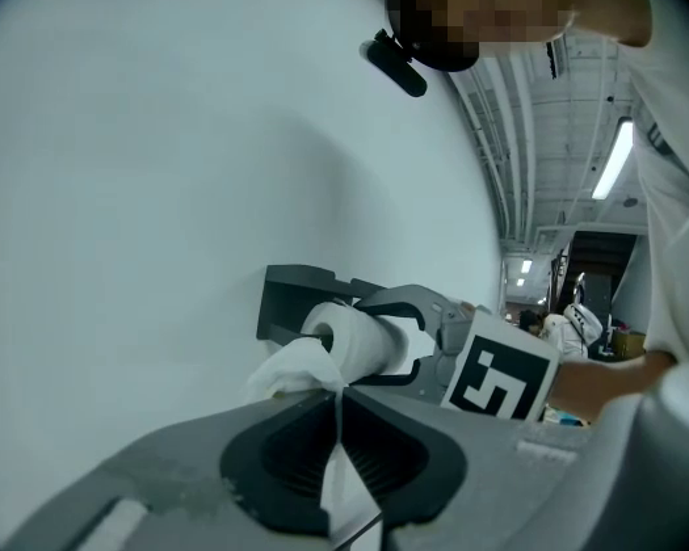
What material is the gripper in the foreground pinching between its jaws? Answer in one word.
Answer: Paper
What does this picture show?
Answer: A wide-angle view from a gripper shows its jaws near a white paper roll at a dark wall-mounted holder, with a second gripper bearing a black-and-white marker and a person at the right.
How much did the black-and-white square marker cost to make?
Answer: The photo can't tell us what it cost.
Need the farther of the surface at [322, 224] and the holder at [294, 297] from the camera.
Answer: the surface at [322, 224]
